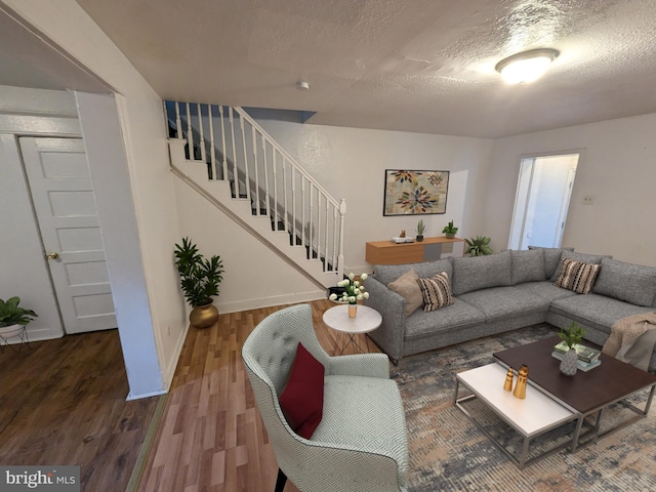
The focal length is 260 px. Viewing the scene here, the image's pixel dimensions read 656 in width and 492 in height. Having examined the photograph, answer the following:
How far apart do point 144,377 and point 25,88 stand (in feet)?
8.63

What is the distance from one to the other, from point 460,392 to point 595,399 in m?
0.78

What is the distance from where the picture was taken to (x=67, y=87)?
149 cm

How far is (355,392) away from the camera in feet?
4.76

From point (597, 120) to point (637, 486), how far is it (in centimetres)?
423

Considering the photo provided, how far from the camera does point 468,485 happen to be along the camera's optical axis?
1419mm

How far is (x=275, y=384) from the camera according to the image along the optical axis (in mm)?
1365

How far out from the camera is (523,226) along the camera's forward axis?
5035 mm

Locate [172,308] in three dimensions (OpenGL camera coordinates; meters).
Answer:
(-1.47, -0.59, -2.48)

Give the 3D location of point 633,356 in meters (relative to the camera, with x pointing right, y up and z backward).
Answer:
(2.55, -0.92, -2.19)

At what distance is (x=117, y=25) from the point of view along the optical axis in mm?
1414

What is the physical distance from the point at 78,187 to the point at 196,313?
1663 mm

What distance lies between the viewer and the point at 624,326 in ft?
7.30

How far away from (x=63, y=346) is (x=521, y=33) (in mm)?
4445

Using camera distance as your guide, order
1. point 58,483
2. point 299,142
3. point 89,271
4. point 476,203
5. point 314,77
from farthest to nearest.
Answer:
point 476,203 → point 299,142 → point 89,271 → point 314,77 → point 58,483

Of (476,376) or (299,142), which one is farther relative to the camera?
(299,142)

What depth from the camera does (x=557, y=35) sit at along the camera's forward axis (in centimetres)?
156

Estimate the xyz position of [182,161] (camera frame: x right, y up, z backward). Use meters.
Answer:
(-1.59, 0.93, -2.88)

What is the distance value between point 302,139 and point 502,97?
2.57m

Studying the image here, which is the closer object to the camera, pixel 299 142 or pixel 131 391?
pixel 131 391

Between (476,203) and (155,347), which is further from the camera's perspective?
(476,203)

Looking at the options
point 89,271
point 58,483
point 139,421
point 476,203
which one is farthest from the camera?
point 476,203

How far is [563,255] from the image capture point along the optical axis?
3.25 m
